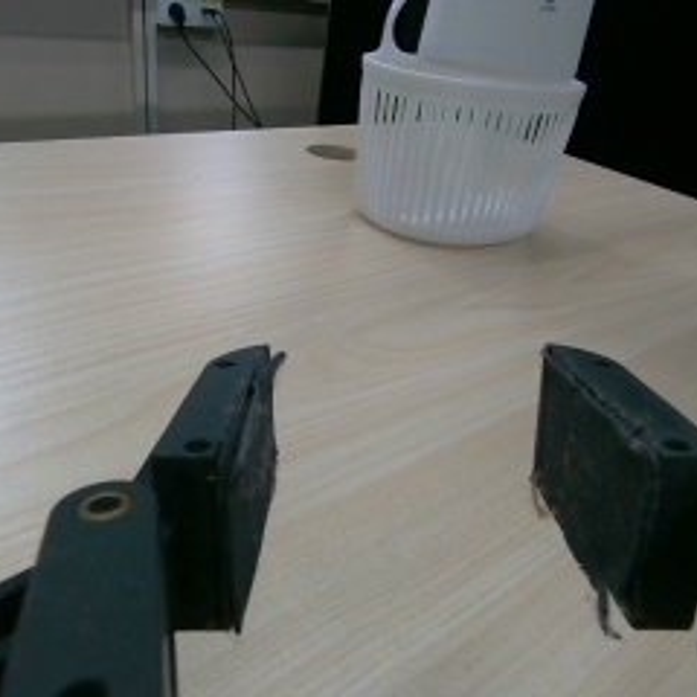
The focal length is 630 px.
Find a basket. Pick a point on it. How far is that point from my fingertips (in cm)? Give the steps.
Where the fingertips would meet: pixel (411, 390), depth ≈ 11.4 cm
Basket: pixel (463, 161), depth ≈ 35.1 cm
Forward = object depth − fingertip depth = 35.1 − 11.4 = 23.7 cm
Right of the fingertips ≈ 4.9 cm
Down from the fingertips ≈ -11.2 cm
Total distance = √(forward² + right² + down²) = √(23.7² + 4.9² + (-11.2)²) = 26.7 cm
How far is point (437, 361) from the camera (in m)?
0.273
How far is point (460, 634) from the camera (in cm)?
16.1
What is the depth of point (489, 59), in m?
0.343
